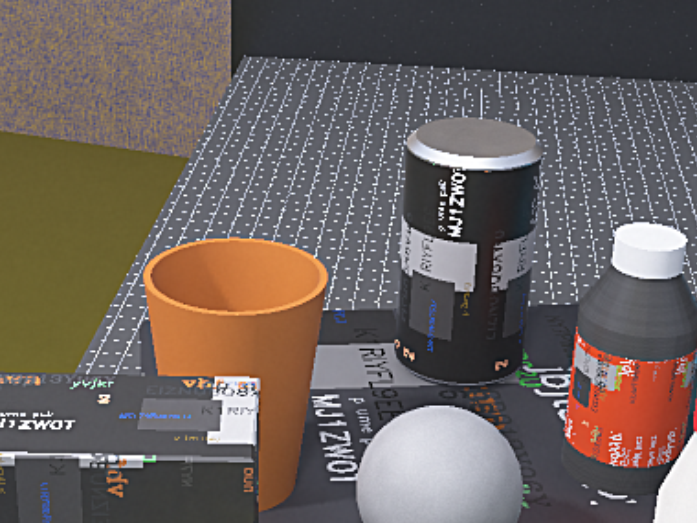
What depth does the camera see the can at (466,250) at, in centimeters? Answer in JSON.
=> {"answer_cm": 69.8}
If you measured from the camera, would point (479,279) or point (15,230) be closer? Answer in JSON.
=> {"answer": "point (479,279)"}
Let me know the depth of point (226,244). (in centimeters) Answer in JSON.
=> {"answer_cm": 63.8}
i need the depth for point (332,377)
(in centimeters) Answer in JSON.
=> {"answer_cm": 73.8}
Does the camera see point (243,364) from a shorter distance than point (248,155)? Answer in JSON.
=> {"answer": true}
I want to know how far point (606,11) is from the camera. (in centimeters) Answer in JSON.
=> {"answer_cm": 121.2}
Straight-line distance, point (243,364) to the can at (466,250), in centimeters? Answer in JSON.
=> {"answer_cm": 15.7}
